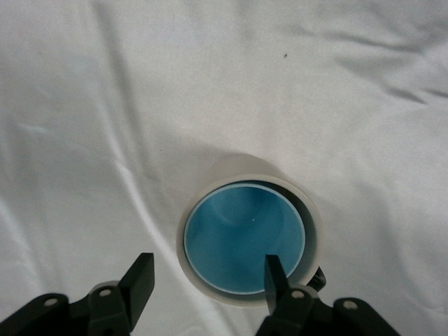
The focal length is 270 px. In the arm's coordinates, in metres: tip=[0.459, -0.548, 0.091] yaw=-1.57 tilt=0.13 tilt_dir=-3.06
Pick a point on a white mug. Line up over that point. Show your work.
White mug: pixel (246, 176)
Going straight down, the gripper lands at: (211, 247)
Offset right in the image ≈ 0.024 m
Offset up in the image ≈ 0.057 m
Image right, in the arm's axes = (cos(yaw), sin(yaw)) = (cos(-1.57), sin(-1.57)) = (0.001, -1.000)
Image up, in the arm's axes = (-sin(yaw), cos(yaw)) = (1.000, 0.001)
Move = offset right × image right + offset up × image up = 0.024 × (0.001, -1.000) + 0.057 × (1.000, 0.001) = (0.057, -0.024) m
Goal = tip + move = (0.459, -0.548) + (0.057, -0.024) = (0.516, -0.572) m
Length of the move = √(0.057² + (-0.024)²) = 0.062 m
Already lined up (within 0.02 m)? 0.062 ≥ 0.02, so no
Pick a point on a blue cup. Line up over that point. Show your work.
Blue cup: pixel (243, 241)
Going straight down, the gripper lands at: (211, 247)
Offset right in the image ≈ 0.025 m
Offset up in the image ≈ -0.010 m (measured parallel to the ground, though from here the point appears above the landing spot)
Image right, in the arm's axes = (cos(yaw), sin(yaw)) = (cos(-1.57), sin(-1.57)) = (0.001, -1.000)
Image up, in the arm's axes = (-sin(yaw), cos(yaw)) = (1.000, 0.001)
Move = offset right × image right + offset up × image up = 0.025 × (0.001, -1.000) + (-0.010) × (1.000, 0.001) = (-0.010, -0.025) m
Goal = tip + move = (0.459, -0.548) + (-0.010, -0.025) = (0.449, -0.573) m
Length of the move = √((-0.010)² + (-0.025)²) = 0.027 m
Already lined up (within 0.02 m)? 0.027 ≥ 0.02, so no
